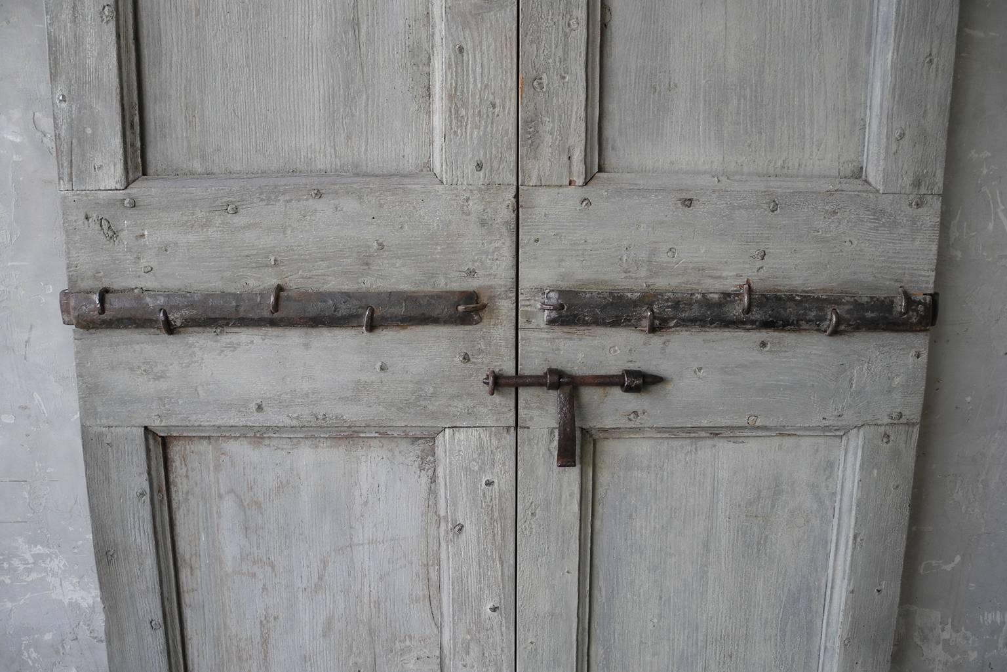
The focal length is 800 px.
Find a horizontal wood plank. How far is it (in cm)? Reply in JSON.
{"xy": [292, 236], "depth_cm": 83.9}
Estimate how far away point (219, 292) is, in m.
0.84
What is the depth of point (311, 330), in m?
0.85
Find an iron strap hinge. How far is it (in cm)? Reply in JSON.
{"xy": [268, 309], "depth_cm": 83.2}
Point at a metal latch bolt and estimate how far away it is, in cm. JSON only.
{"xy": [567, 398], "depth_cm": 84.0}
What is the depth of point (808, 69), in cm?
84.5
